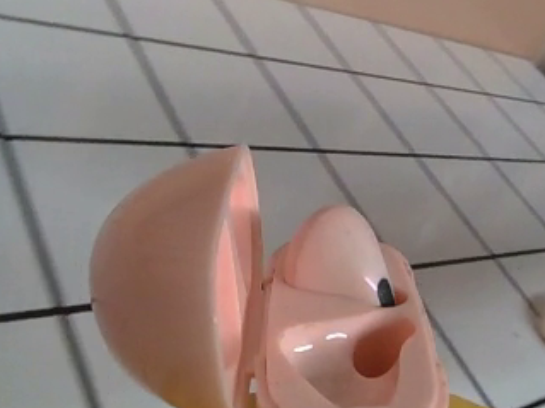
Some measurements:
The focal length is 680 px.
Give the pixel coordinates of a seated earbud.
(337, 255)

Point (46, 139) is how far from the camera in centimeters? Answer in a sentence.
That's 33.7 cm.

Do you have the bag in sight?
nope

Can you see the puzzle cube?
nope

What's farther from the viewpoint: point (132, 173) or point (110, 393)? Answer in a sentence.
Point (132, 173) sits farther back.

